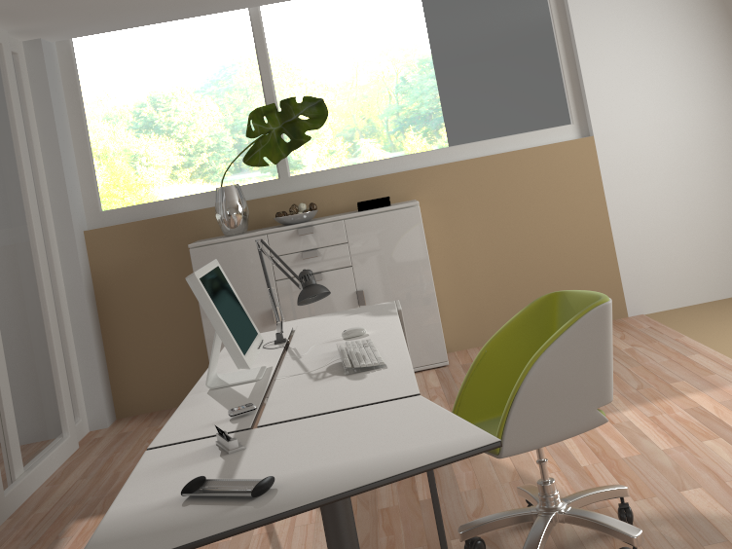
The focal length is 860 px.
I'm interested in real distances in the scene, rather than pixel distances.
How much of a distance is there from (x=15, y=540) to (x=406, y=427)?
2675 mm

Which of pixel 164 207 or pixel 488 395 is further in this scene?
pixel 164 207

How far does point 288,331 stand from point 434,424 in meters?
1.89

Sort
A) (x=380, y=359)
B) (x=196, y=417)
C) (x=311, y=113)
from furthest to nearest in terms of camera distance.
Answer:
(x=311, y=113)
(x=380, y=359)
(x=196, y=417)

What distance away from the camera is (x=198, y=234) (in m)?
6.01

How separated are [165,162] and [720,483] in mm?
4200

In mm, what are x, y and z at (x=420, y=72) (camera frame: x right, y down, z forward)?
(384, -1437, 5994)

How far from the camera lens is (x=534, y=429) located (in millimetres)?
2741

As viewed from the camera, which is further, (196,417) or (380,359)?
(380,359)

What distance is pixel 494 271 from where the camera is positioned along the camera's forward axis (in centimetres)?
606

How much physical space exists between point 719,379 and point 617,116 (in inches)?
88.5

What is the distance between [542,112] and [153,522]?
15.4 feet

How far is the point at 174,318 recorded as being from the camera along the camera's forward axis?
6.08 metres

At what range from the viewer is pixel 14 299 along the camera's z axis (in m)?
4.97

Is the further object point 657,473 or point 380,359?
point 657,473

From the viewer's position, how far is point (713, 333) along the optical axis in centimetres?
527

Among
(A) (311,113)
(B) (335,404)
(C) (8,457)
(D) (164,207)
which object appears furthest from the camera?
(D) (164,207)

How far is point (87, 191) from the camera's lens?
6.06 m

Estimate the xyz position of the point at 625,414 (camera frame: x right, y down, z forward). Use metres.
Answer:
(1.23, 0.65, 4.18)

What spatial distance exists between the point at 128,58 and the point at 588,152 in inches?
131

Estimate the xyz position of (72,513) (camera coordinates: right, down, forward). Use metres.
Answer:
(-1.40, 1.12, 4.42)

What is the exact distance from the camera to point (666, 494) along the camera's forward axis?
3.25m

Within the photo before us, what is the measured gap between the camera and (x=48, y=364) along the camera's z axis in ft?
17.5
